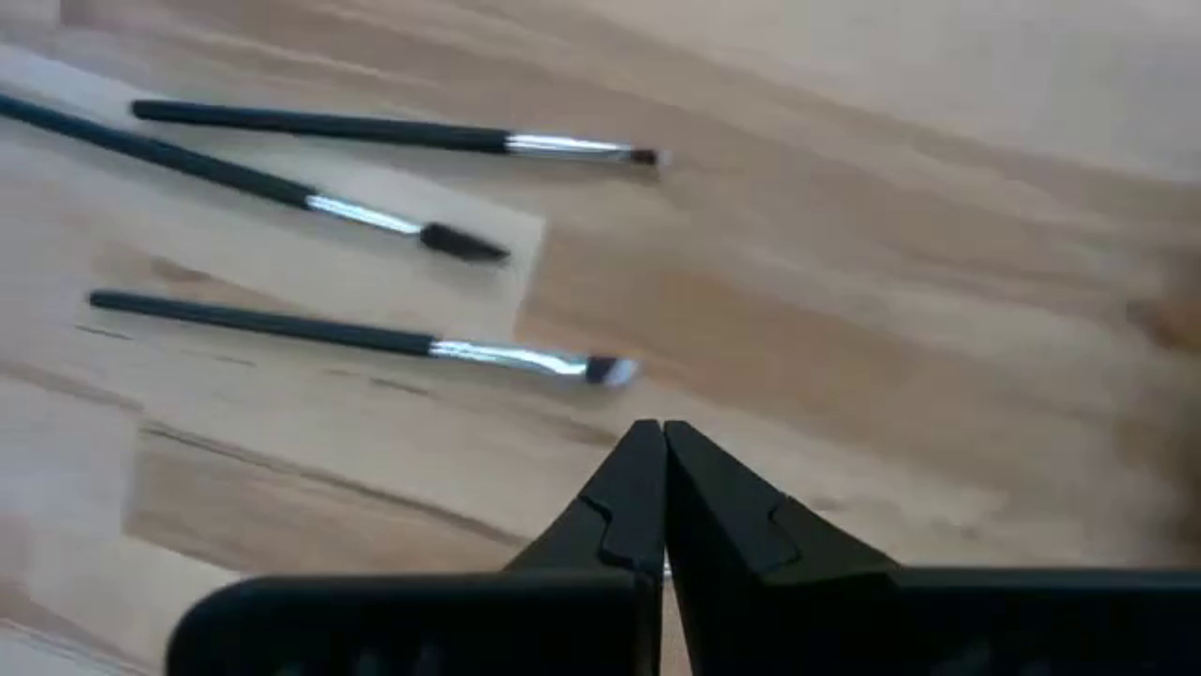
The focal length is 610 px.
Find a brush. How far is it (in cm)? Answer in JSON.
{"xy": [357, 337], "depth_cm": 17.0}
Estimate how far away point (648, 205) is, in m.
0.16
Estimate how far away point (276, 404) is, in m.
0.18
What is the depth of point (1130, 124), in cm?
14.7
